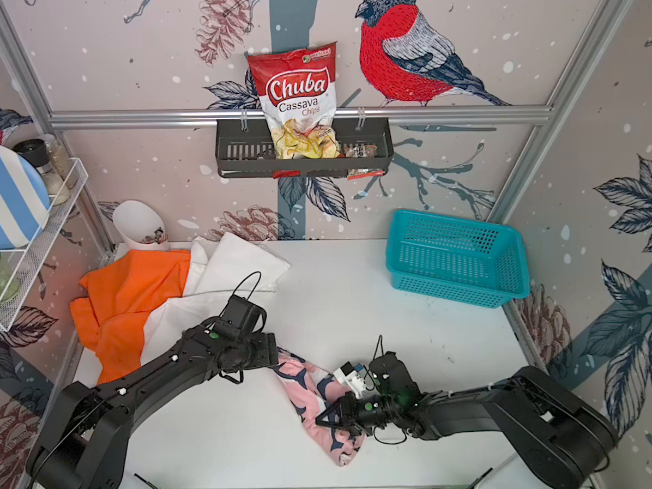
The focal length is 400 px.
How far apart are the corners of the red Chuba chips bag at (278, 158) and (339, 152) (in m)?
0.140
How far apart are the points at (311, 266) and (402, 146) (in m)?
0.408
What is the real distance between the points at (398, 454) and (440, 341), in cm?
30.7
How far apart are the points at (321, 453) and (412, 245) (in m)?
0.689
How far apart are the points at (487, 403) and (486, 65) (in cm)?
77.6
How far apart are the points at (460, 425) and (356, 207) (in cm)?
74.9
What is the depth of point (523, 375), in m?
0.523
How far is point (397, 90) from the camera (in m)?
0.945
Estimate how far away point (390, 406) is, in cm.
74.5
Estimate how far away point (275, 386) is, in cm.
91.2
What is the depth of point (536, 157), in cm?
101.4
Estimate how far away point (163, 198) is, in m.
1.154
